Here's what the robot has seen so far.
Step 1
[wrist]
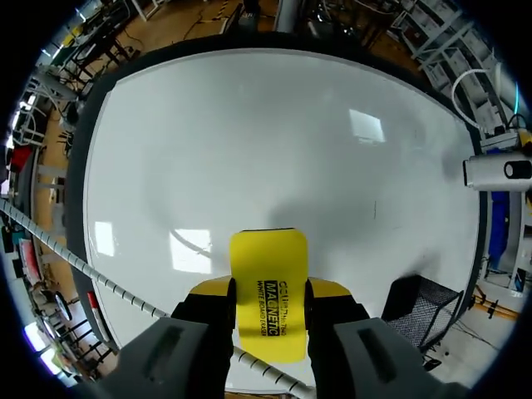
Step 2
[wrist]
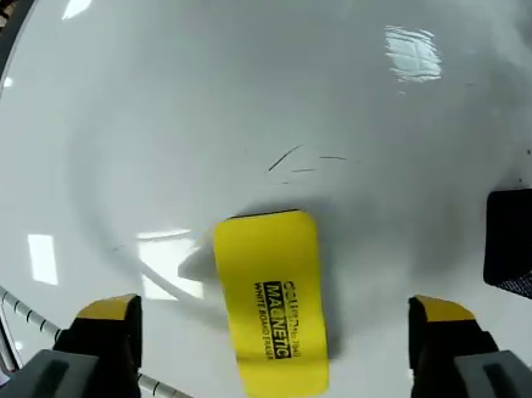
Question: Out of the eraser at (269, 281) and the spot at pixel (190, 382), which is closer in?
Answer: The eraser at (269, 281).

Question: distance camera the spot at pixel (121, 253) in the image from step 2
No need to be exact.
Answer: Around 15 centimetres.

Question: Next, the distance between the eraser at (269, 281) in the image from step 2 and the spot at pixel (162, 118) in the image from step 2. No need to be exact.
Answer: Around 12 centimetres.

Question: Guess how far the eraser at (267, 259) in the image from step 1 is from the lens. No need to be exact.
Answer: Around 10 centimetres.

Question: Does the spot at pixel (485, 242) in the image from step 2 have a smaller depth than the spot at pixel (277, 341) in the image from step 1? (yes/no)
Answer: No.

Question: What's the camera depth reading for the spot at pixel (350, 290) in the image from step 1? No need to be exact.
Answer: Around 18 centimetres.

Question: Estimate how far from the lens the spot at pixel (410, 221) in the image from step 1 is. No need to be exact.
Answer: Around 19 centimetres.

